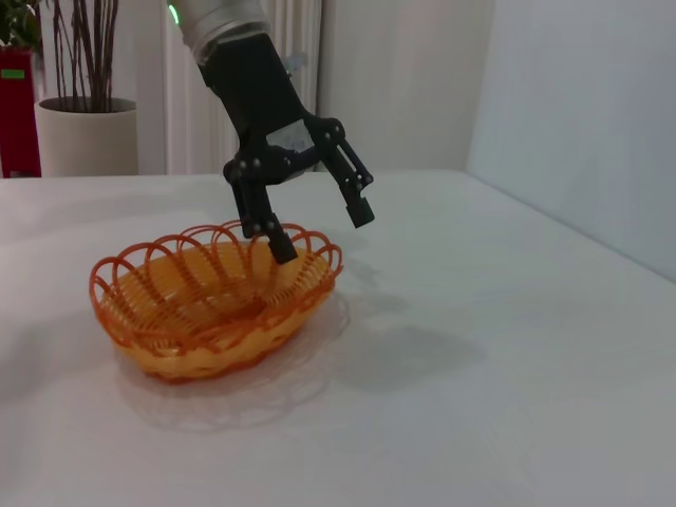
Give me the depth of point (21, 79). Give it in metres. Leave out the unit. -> 2.35
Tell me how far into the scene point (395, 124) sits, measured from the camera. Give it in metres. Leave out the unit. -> 1.40
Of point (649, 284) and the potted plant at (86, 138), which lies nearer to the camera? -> point (649, 284)
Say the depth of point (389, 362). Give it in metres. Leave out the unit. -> 0.40
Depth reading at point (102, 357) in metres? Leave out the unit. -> 0.39
